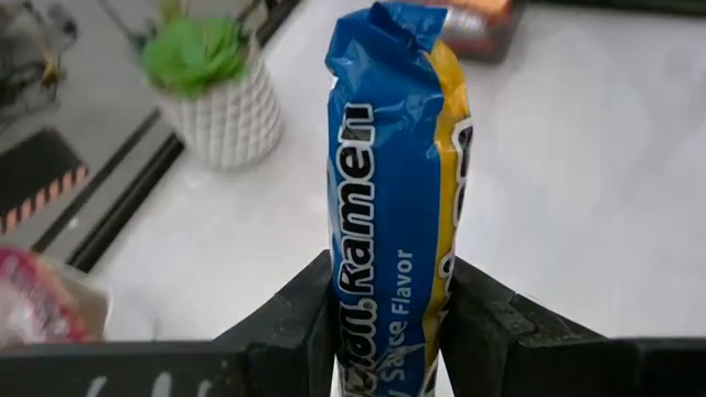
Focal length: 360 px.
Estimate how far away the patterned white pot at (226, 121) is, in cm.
42.6
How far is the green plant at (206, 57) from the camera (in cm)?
33.7
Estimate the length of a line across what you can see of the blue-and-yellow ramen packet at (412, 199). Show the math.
Actual size ~ 2.6 cm
Edges: (329, 201), (463, 198)
Size in pixels = sqrt((463 - 329)**2 + (201 - 198)**2) = 134 px
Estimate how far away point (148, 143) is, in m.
0.517
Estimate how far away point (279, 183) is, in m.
0.446
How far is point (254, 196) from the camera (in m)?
0.438
